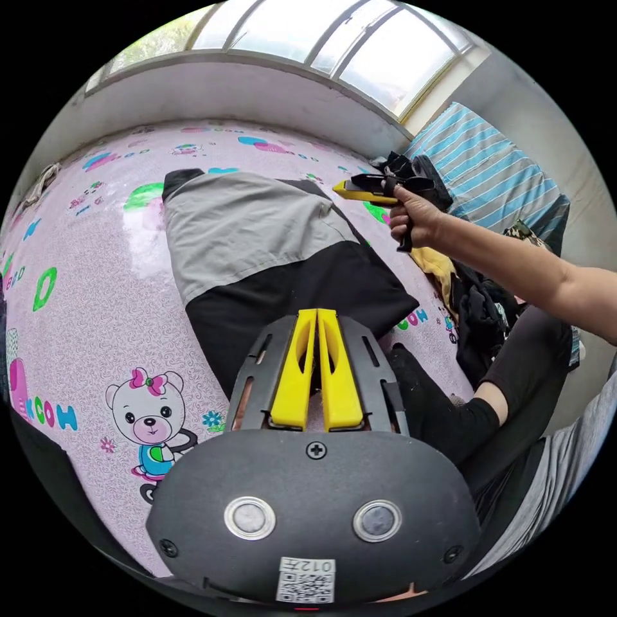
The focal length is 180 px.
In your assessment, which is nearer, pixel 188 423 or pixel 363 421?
pixel 363 421

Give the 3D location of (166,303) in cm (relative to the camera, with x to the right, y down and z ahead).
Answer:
(-22.8, -1.8, 23.0)

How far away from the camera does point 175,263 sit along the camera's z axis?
0.697ft

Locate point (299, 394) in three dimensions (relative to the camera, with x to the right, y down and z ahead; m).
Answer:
(-0.005, 0.033, 0.071)

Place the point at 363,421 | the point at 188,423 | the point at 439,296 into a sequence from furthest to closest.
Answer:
the point at 439,296
the point at 188,423
the point at 363,421

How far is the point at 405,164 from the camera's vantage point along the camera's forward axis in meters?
0.89

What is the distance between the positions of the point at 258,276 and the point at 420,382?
0.905 feet

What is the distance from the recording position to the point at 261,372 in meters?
0.08

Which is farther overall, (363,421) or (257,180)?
(257,180)

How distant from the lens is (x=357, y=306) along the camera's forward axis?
282mm

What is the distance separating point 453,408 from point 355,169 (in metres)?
1.32

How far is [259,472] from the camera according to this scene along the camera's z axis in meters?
0.04

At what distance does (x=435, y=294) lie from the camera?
1.917ft

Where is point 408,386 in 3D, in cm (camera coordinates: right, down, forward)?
(13.4, 9.9, 21.9)

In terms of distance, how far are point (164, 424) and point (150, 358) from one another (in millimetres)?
93

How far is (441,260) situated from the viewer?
56.2 centimetres

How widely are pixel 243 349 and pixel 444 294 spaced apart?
694 mm

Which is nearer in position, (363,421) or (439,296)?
(363,421)

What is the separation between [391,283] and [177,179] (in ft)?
1.64

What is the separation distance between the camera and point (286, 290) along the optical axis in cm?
25.2

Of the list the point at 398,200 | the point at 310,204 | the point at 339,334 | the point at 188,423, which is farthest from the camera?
the point at 310,204

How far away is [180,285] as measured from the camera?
206 millimetres

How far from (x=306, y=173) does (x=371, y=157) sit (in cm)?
146.1
